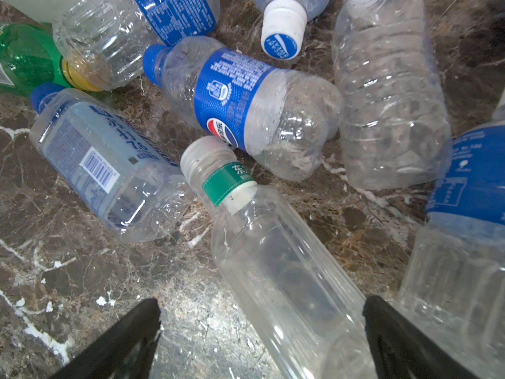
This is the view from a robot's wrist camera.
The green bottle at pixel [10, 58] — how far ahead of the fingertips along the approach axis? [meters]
around 0.147 m
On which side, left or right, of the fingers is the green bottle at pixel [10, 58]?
left
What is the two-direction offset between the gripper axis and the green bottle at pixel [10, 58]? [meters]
left by 0.211 m, up by 0.098 m
